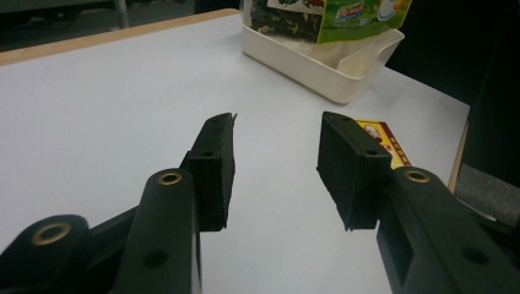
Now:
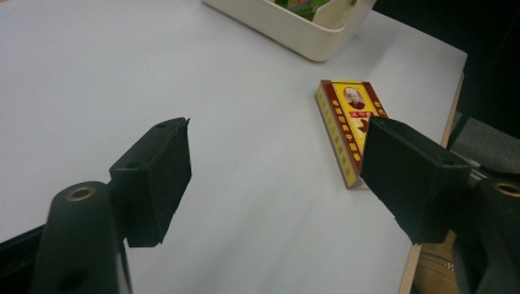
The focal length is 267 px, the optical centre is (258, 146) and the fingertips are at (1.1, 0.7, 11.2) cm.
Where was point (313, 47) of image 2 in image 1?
[336, 91]
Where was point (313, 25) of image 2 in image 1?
[337, 72]
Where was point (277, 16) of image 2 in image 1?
[306, 65]
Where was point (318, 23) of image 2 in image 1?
[341, 71]
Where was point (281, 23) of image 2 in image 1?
[310, 71]
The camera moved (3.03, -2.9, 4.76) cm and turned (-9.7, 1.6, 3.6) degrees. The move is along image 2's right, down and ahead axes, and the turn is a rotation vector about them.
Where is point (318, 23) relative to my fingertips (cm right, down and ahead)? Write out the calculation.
In image 1: (341, 71)
Lens distortion: small
Without the rotation = (341, 71) rotated by (9.7, -1.6, -3.6) degrees = (332, 15)
Shift in x = 332 − 318 = 14 px
Pixels from centre = 332 − 258 = 74 px
Depth = (focal length × move right − pixels from centre × move ahead) ÷ shift = (267 × 3.03 − 74 × 4.76) ÷ 14 = (809.01 − 352.24) ÷ 14 = 456.77 ÷ 14 = 32.6 cm
Right of the camera = (x − centre x) × depth ÷ focal length = (318 − 258) × 32.6 ÷ 267 = 7.3 cm
Down from the camera = (y − centre y) × depth ÷ focal length = (23 − 146) × 32.6 ÷ 267 = -15.0 cm
From the fingertips = (right, down, depth) − fingertips = (7.3, -15.0, 32.6) − (1.1, 0.7, 11.2) = (6.2, -15.7, 21.4) cm
Between the fingers? no
